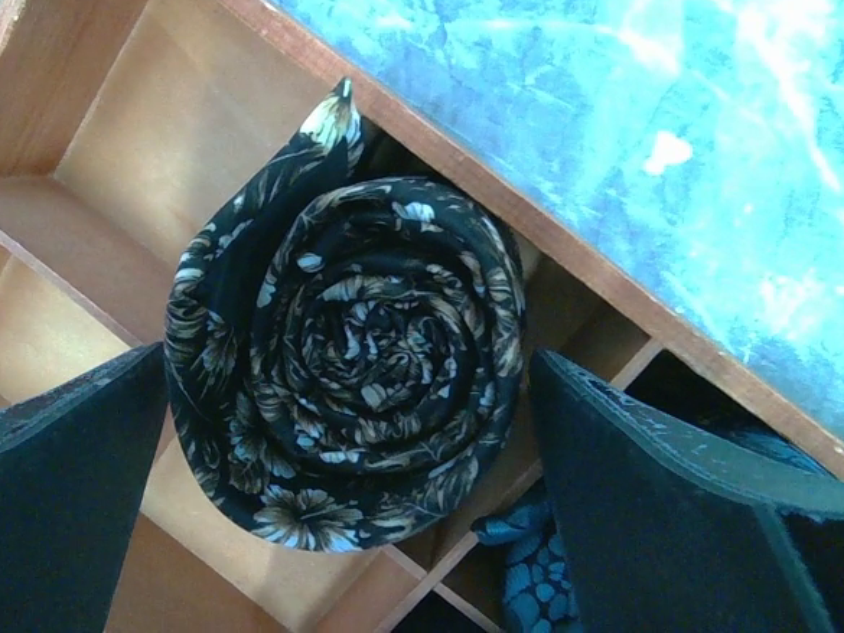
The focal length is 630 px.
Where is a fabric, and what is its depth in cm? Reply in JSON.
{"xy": [346, 302], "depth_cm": 12.5}
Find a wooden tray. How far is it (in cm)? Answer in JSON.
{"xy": [147, 78], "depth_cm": 19.5}
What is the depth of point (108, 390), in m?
0.12
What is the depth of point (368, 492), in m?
0.13
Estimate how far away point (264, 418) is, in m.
0.13
